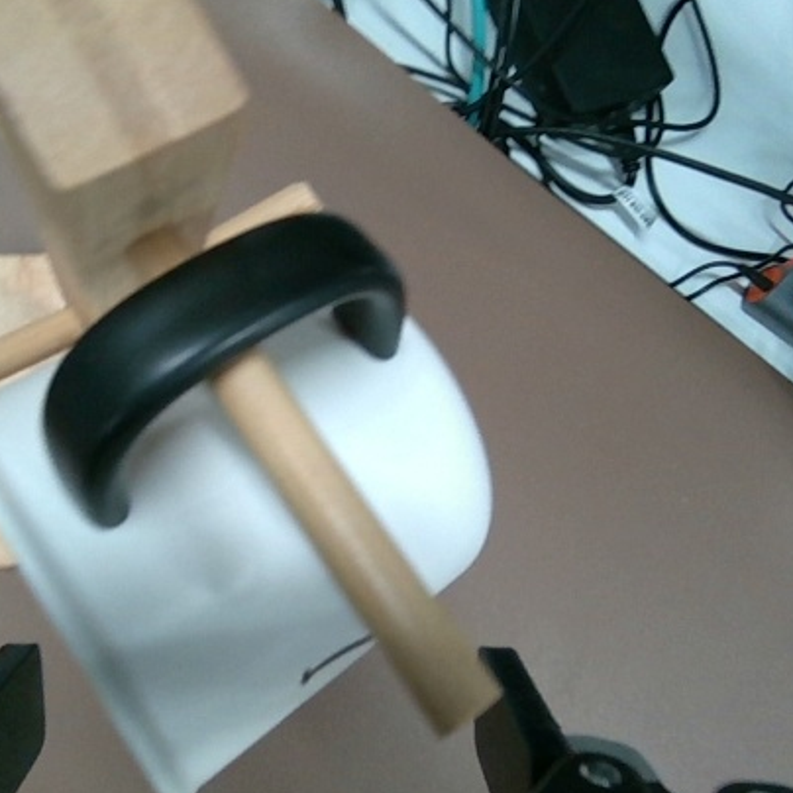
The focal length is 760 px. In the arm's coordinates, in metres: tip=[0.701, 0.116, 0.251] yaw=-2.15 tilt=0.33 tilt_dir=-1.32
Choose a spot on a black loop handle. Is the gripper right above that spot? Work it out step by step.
Black loop handle: pixel (224, 301)
Where the gripper would land: (258, 690)
Gap right in the picture ≈ -0.015 m
Gap up in the picture ≈ 0.065 m
Picture right, in the arm's axes = (cos(yaw), sin(yaw)) = (cos(-2.15), sin(-2.15)) = (-0.547, -0.837)
Picture up, in the arm's axes = (-sin(yaw), cos(yaw)) = (0.837, -0.547)
Move = gap right × picture right + gap up × picture up = -0.015 × (-0.547, -0.837) + 0.065 × (0.837, -0.547) = (0.063, -0.023) m
Target = tip + move = (0.701, 0.116) + (0.063, -0.023) = (0.764, 0.093) m
Distance to move = √(0.063² + (-0.023)²) = 0.067 m
Lined up (within 0.02 m)? 0.067 ≥ 0.02, so no
